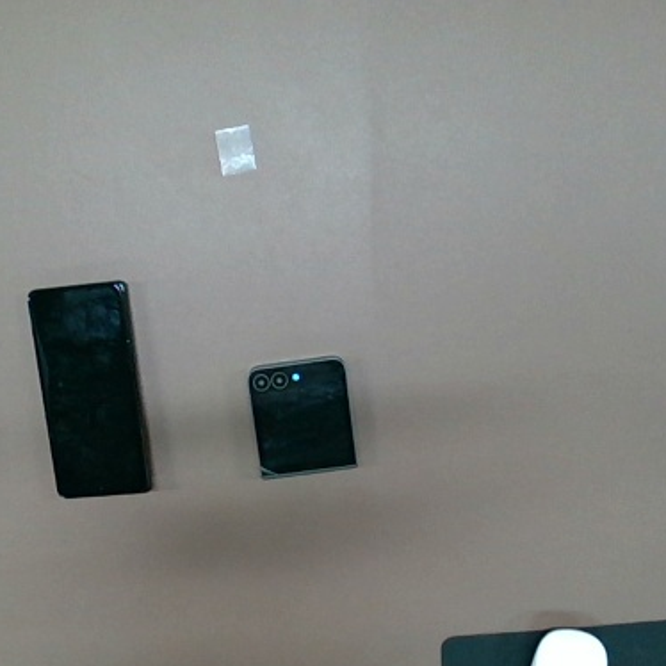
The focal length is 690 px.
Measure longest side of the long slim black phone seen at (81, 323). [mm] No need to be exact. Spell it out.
one hundred fifty-four millimetres
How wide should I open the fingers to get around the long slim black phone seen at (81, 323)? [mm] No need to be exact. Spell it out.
seventy-one millimetres
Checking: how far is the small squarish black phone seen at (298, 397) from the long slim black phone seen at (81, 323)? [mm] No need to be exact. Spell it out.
one hundred sixty-five millimetres
